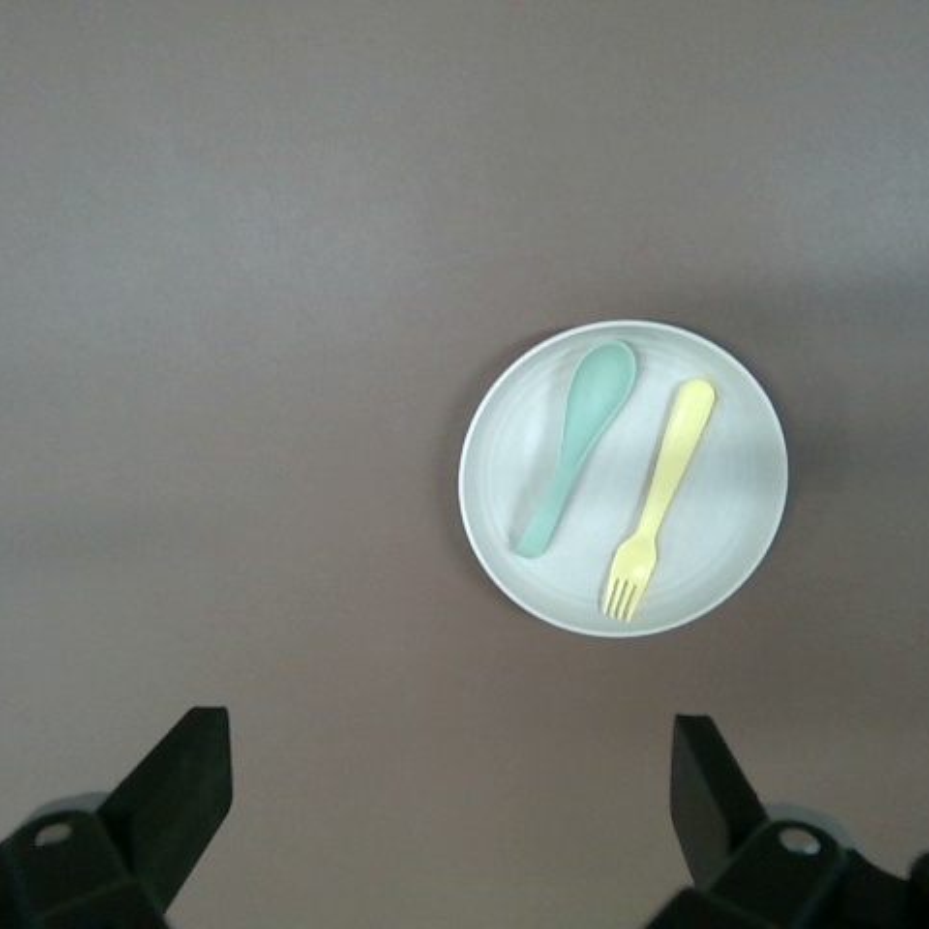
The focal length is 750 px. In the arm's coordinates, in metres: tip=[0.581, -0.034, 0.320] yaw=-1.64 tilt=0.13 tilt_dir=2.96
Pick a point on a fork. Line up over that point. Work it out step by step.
Fork: pixel (633, 566)
Spot straight below the gripper: (490, 465)
Error right in the image: about 0.091 m
Error up in the image: about -0.068 m
Image right, in the arm's axes = (cos(yaw), sin(yaw)) = (cos(-1.64), sin(-1.64)) = (-0.069, -0.998)
Image up, in the arm's axes = (-sin(yaw), cos(yaw)) = (0.998, -0.069)
Move = error right * image right + error up * image up = 0.091 * (-0.069, -0.998) + (-0.068) * (0.998, -0.069) = (-0.074, -0.086) m
New position = tip + move = (0.581, -0.034) + (-0.074, -0.086) = (0.507, -0.120) m
Distance to move = sqrt((-0.074)^2 + (-0.086)^2) = 0.113 m
Lined up before moving (within 0.02 m)? 0.113 >= 0.02, so no
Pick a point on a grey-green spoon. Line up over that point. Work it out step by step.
Grey-green spoon: pixel (602, 378)
Spot straight below the gripper: (490, 465)
Error right in the image: about 0.068 m
Error up in the image: about 0.054 m
Image right, in the arm's axes = (cos(yaw), sin(yaw)) = (cos(-1.64), sin(-1.64)) = (-0.069, -0.998)
Image up, in the arm's axes = (-sin(yaw), cos(yaw)) = (0.998, -0.069)
Move = error right * image right + error up * image up = 0.068 * (-0.069, -0.998) + 0.054 * (0.998, -0.069) = (0.049, -0.072) m
New position = tip + move = (0.581, -0.034) + (0.049, -0.072) = (0.630, -0.106) m
Distance to move = sqrt(0.049^2 + (-0.072)^2) = 0.087 m
Lined up before moving (within 0.02 m)? 0.087 >= 0.02, so no
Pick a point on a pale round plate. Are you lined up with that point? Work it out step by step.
Pale round plate: pixel (719, 531)
Spot straight below the gripper: (490, 465)
Error right in the image: about 0.146 m
Error up in the image: about -0.046 m
Image right, in the arm's axes = (cos(yaw), sin(yaw)) = (cos(-1.64), sin(-1.64)) = (-0.069, -0.998)
Image up, in the arm's axes = (-sin(yaw), cos(yaw)) = (0.998, -0.069)
Move = error right * image right + error up * image up = 0.146 * (-0.069, -0.998) + (-0.046) * (0.998, -0.069) = (-0.056, -0.143) m
New position = tip + move = (0.581, -0.034) + (-0.056, -0.143) = (0.525, -0.177) m
Distance to move = sqrt((-0.056)^2 + (-0.143)^2) = 0.154 m
Lined up (within 0.02 m)? 0.154 >= 0.02, so no
